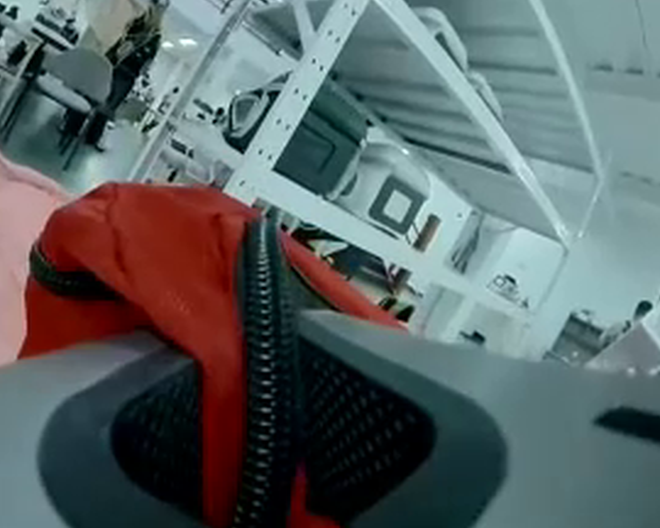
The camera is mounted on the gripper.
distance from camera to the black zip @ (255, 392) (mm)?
It's roughly 99mm from the lens.

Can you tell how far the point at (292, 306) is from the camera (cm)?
The depth is 11.1cm.

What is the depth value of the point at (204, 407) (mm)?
Its depth is about 98mm.

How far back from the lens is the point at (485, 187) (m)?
I'd estimate 1.595m.

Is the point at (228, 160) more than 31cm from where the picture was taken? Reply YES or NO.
YES

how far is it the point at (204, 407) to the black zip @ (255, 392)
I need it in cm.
1.4cm or so.

